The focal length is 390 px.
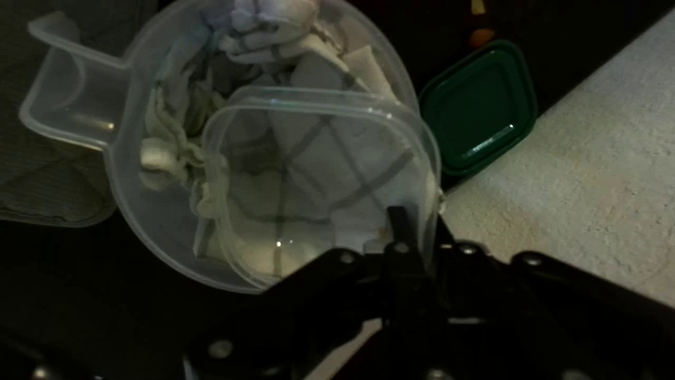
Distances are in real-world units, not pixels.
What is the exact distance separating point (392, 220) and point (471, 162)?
18.5 centimetres

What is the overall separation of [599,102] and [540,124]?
1.59 inches

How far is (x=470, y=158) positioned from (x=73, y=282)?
1.045 feet

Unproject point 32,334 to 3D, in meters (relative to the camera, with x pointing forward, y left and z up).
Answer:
(0.302, 0.240, -0.112)

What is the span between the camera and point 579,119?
28.4cm

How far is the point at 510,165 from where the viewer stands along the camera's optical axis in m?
0.305

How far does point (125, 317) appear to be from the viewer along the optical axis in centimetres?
31.3

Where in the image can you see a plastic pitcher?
(117, 182)

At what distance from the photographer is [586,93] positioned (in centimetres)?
29.2

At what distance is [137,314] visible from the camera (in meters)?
0.314

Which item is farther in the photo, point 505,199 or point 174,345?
point 174,345

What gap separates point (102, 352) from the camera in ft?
1.067

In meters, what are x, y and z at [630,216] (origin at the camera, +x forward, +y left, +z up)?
(0.230, -0.173, -0.015)

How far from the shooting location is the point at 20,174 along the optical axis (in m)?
0.236

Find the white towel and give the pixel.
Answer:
(311,72)

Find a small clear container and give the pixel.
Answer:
(322, 100)

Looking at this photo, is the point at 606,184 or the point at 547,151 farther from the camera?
the point at 547,151

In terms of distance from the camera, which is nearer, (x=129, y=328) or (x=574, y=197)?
(x=574, y=197)

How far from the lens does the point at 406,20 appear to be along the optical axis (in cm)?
25.2

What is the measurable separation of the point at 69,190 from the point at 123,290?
9.3cm
